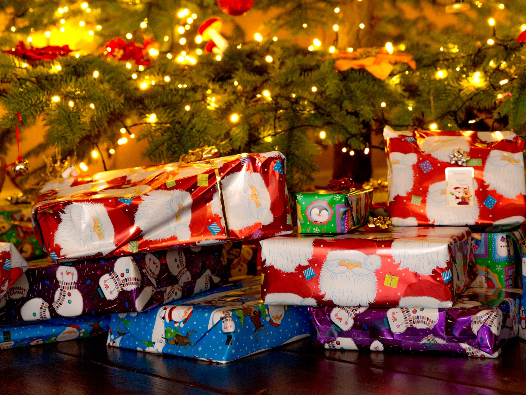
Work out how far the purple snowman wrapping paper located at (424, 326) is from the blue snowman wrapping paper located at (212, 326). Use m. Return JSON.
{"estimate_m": 0.276}
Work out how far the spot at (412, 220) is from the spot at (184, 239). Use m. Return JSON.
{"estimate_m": 0.329}
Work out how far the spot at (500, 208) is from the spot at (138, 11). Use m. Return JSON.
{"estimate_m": 0.855}
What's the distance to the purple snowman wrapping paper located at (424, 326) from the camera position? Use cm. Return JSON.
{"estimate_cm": 121.8}
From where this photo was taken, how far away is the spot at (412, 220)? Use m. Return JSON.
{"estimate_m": 1.362}
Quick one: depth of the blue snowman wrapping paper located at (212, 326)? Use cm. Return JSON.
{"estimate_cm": 121.6}
